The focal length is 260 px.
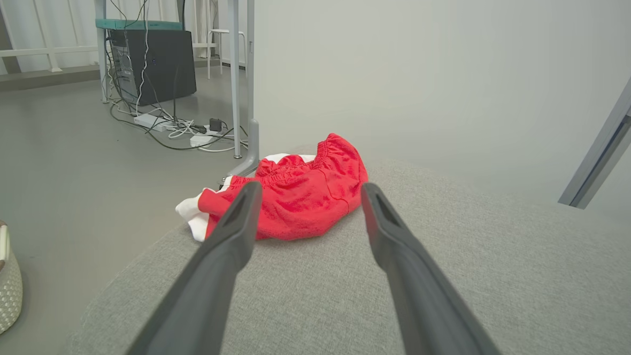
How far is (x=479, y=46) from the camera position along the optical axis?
60.0cm

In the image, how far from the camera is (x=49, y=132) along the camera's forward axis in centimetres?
137.6

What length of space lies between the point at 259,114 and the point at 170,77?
1168 mm

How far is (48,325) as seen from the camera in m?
0.559

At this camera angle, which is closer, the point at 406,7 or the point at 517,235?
the point at 517,235

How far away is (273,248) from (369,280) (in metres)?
0.099

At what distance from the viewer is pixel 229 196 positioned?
0.291m

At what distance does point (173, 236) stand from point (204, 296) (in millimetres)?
252

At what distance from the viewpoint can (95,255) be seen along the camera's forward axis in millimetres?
745

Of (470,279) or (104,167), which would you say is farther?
(104,167)

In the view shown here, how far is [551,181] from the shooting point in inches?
25.55

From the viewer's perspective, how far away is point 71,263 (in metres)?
0.712

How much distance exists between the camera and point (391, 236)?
78 millimetres

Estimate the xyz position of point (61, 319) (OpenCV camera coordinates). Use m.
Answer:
(-0.576, 0.324, 0.570)

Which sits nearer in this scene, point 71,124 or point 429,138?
point 429,138

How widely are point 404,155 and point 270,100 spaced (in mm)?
500

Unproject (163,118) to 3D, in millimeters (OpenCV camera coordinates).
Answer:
(-942, -368, 1610)

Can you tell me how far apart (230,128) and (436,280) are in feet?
5.231

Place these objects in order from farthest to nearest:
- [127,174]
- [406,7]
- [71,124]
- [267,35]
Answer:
[71,124] → [127,174] → [267,35] → [406,7]

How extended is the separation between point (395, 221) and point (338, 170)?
0.296 m

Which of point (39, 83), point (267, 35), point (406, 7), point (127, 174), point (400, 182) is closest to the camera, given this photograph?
point (400, 182)

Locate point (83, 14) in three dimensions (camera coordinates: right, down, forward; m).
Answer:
(-1.798, -1.260, 1.910)

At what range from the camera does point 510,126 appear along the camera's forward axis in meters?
0.638
